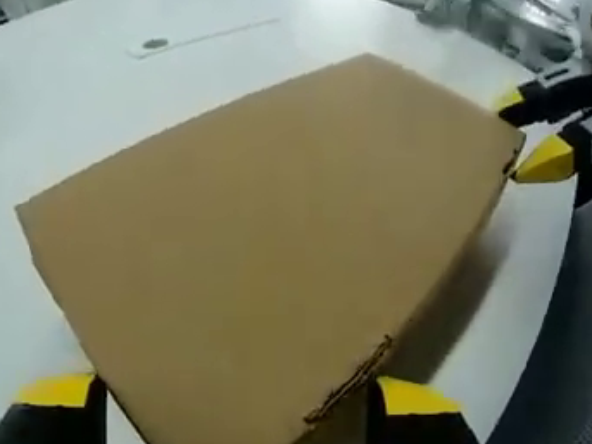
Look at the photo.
Query: Estimate the camera's range to point column 399, row 291. In cm, please. Round it. Answer in JSON.
Result: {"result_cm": 13}
Query: how far away is point column 83, row 144 from the camera in this shot
In cm, please. Round it. Answer in JSON.
Result: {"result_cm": 31}
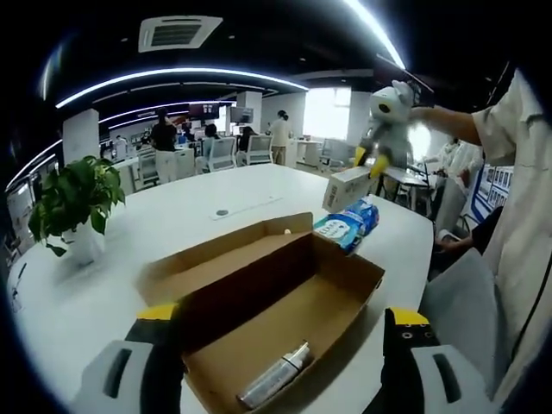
Query: Estimate the camera's range to point column 219, row 217. In cm, please. Round it. Answer in JSON.
Result: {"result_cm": 55}
Query: how far away is point column 217, row 96 from the camera in this shot
In cm, please. Round it. Answer in JSON.
Result: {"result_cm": 485}
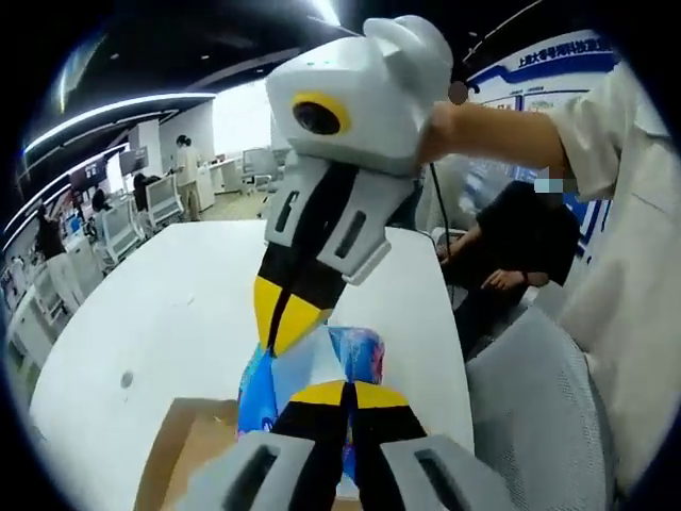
Query: Estimate the camera's range to point column 284, row 231. In cm, please. Round it. Answer in JSON.
Result: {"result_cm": 13}
Query: how far away is point column 461, row 243 from the camera in this shot
In cm, please. Round it. Answer in JSON.
Result: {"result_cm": 97}
